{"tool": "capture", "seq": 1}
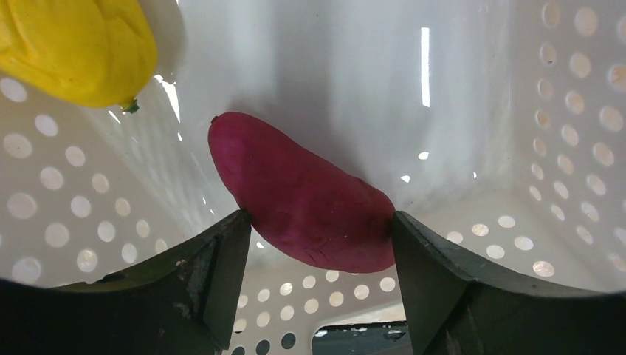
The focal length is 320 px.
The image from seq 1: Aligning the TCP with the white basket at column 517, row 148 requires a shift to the right.
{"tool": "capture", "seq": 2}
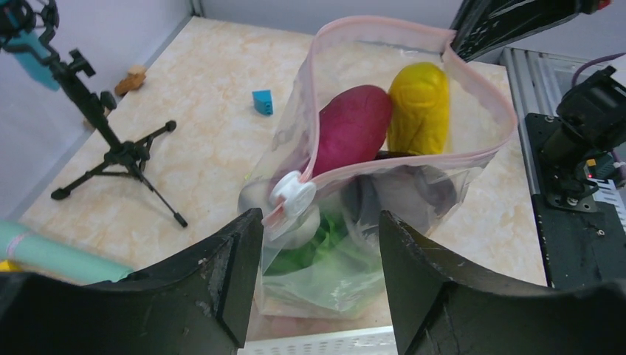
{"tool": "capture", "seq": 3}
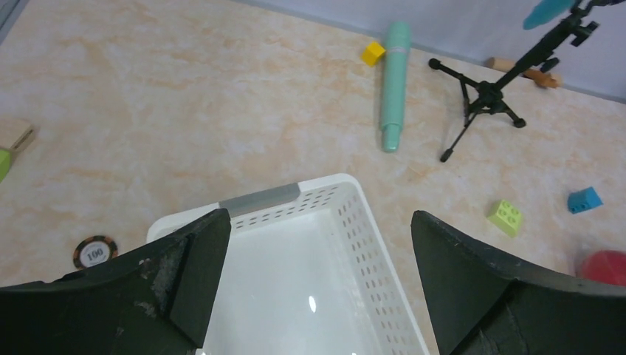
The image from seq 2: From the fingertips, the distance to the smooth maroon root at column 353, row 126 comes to 8.0 centimetres.
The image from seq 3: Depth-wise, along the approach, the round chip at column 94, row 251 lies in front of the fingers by 7.1 centimetres.
